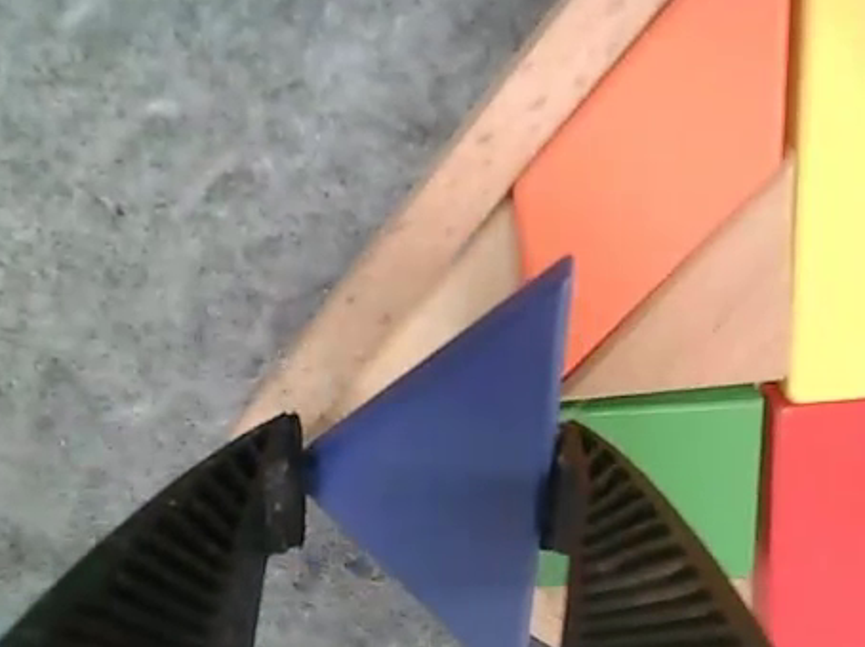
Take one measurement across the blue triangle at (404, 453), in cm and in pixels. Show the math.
True size ~ 3.2 cm
Edge pixels: (316, 441), (548, 474)
Apparent size = sqrt((548 - 316)**2 + (474 - 441)**2) = 234 px
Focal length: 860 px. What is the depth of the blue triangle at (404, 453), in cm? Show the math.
Distance = focal length * true size / apparent size = 860 * 3.2 / 234 = 11.8 cm
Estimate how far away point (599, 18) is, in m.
0.112
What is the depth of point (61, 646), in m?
0.084
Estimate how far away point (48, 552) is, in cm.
17.4
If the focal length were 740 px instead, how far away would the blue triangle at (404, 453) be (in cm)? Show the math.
Distance = focal length * true size / apparent size = 740 * 3.2 / 234 = 10.1 cm
